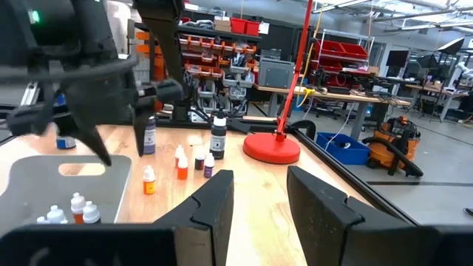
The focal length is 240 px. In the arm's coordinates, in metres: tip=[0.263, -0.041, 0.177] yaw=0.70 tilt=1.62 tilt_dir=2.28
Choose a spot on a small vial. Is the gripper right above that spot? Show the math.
Small vial: pixel (148, 177)
Spot straight below the gripper: below the picture
Offset right in the picture ~ -0.138 m
Offset up in the picture ~ 0.247 m
Picture right, in the arm's axes = (cos(yaw), sin(yaw)) = (cos(0.70), sin(0.70)) = (0.765, 0.644)
Picture up, in the arm's axes = (-sin(yaw), cos(yaw)) = (-0.644, 0.765)
Move = offset right * picture right + offset up * picture up = -0.138 * (0.765, 0.644) + 0.247 * (-0.644, 0.765) = (-0.265, 0.100) m
New position = tip + move = (0.263, -0.041) + (-0.265, 0.100) = (-0.002, 0.059) m
Distance to move = sqrt((-0.265)**2 + 0.100**2) = 0.283 m
Lined up (within 0.02 m)? 0.283 >= 0.02, so no
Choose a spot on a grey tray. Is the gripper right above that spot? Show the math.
Grey tray: pixel (40, 188)
Spot straight below the gripper: below the picture
Offset right in the picture ~ -0.268 m
Offset up in the picture ~ 0.191 m
Picture right, in the arm's axes = (cos(yaw), sin(yaw)) = (cos(0.70), sin(0.70)) = (0.765, 0.644)
Picture up, in the arm's axes = (-sin(yaw), cos(yaw)) = (-0.644, 0.765)
Move = offset right * picture right + offset up * picture up = -0.268 * (0.765, 0.644) + 0.191 * (-0.644, 0.765) = (-0.328, -0.026) m
New position = tip + move = (0.263, -0.041) + (-0.328, -0.026) = (-0.065, -0.067) m
Distance to move = sqrt((-0.328)**2 + (-0.026)**2) = 0.329 m
Lined up (within 0.02 m)? 0.329 >= 0.02, so no
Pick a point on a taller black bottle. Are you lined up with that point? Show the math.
Taller black bottle: pixel (219, 126)
Spot straight below the gripper: below the picture
Offset right in the picture ~ -0.041 m
Offset up in the picture ~ 0.407 m
Picture right, in the arm's axes = (cos(yaw), sin(yaw)) = (cos(0.70), sin(0.70)) = (0.765, 0.644)
Picture up, in the arm's axes = (-sin(yaw), cos(yaw)) = (-0.644, 0.765)
Move = offset right * picture right + offset up * picture up = -0.041 * (0.765, 0.644) + 0.407 * (-0.644, 0.765) = (-0.293, 0.285) m
New position = tip + move = (0.263, -0.041) + (-0.293, 0.285) = (-0.030, 0.244) m
Distance to move = sqrt((-0.293)**2 + 0.285**2) = 0.409 m
Lined up (within 0.02 m)? 0.409 >= 0.02, so no
